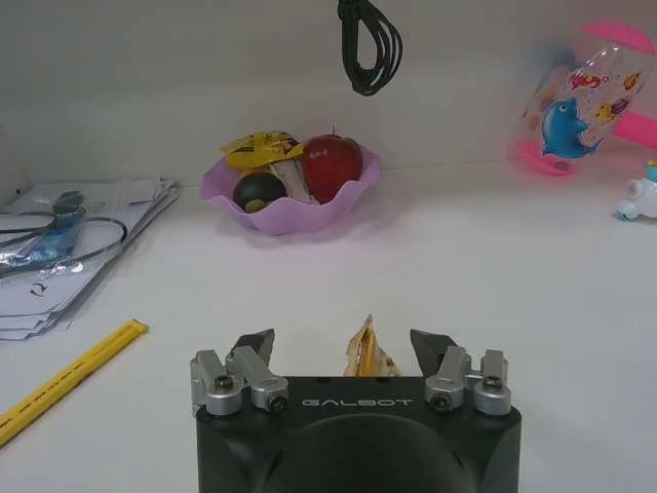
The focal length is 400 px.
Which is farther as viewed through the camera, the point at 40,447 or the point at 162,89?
the point at 162,89

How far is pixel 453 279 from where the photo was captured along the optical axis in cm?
36.4

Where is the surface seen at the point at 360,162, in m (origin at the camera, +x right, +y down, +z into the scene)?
(0.044, -0.104, 0.484)

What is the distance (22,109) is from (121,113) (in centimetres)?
13.9

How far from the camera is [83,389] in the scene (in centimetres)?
29.2

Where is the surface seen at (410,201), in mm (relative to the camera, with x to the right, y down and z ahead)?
(107, -59, 500)

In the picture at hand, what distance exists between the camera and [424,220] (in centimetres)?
46.0

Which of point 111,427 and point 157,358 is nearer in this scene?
point 111,427

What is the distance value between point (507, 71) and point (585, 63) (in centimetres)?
9.0

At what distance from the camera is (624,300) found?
0.325 meters

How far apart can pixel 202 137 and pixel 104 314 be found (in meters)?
0.308

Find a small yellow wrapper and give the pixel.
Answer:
(364, 354)

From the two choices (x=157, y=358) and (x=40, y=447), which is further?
(x=157, y=358)

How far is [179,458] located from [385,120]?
0.473 meters

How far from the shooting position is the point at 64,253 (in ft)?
1.392

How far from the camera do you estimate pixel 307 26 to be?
500 mm

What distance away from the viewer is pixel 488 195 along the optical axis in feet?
1.624

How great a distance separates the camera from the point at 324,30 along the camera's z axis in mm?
502
